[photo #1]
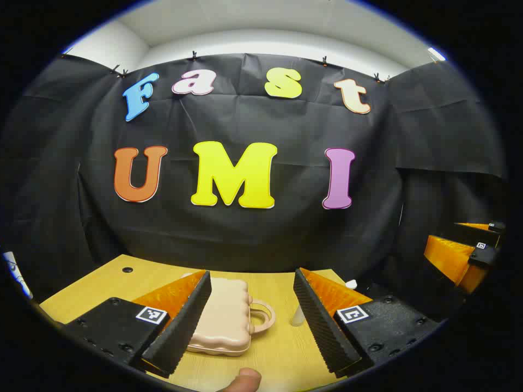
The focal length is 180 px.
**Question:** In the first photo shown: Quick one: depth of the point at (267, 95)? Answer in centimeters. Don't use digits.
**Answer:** sixty-eight centimetres

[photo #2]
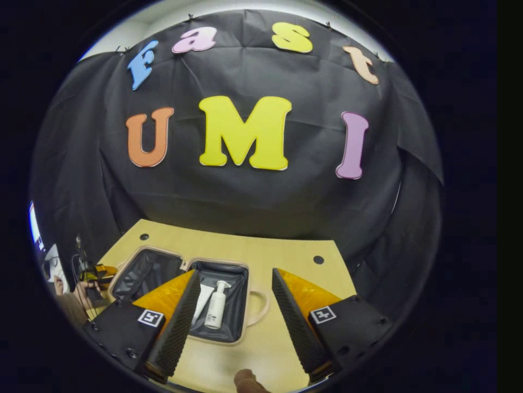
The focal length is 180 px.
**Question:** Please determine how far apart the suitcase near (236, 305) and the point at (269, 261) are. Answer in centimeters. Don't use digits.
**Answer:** twenty-eight centimetres

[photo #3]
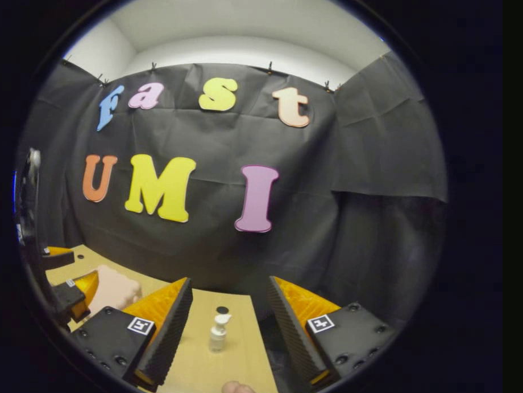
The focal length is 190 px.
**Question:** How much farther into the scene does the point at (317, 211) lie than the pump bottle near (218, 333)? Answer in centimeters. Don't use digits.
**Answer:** fifty-four centimetres

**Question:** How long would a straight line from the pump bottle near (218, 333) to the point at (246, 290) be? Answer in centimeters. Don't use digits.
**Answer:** forty-seven centimetres

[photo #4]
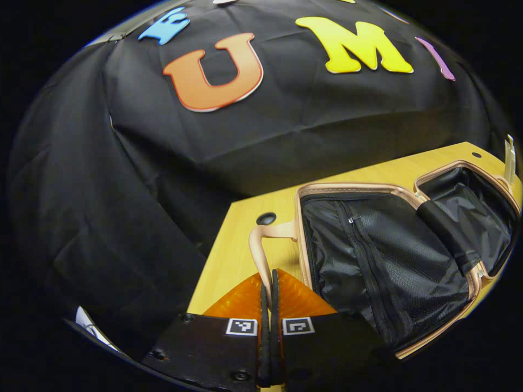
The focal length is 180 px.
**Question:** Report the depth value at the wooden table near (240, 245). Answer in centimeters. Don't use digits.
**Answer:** thirty-six centimetres

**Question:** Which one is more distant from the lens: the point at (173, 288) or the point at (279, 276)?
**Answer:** the point at (173, 288)

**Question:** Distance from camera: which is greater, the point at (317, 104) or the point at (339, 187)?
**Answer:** the point at (317, 104)

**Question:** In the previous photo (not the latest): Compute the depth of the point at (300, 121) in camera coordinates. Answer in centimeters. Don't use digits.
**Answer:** ninety centimetres

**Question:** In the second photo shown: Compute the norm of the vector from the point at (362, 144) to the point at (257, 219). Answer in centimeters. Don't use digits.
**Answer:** sixty-two centimetres

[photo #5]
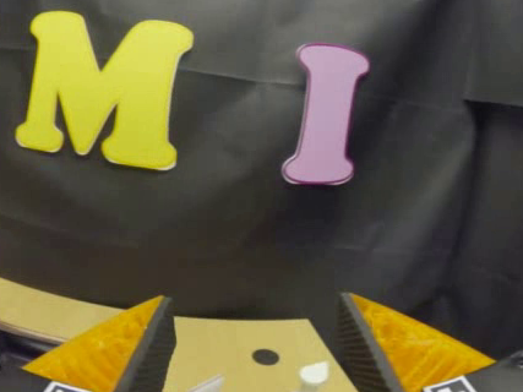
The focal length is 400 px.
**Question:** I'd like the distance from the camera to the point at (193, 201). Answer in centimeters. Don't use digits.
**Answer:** eighty centimetres

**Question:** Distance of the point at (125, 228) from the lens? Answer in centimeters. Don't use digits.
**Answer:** eighty centimetres

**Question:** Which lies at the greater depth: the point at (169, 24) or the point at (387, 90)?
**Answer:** the point at (387, 90)

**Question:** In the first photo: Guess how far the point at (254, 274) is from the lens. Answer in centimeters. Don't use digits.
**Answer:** sixty-eight centimetres

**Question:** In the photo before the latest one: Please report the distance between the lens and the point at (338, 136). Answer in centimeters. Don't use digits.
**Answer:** forty-two centimetres

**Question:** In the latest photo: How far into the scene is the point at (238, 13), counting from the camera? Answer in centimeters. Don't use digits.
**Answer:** seventy-four centimetres

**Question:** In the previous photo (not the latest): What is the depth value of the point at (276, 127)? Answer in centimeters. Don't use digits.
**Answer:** forty-three centimetres

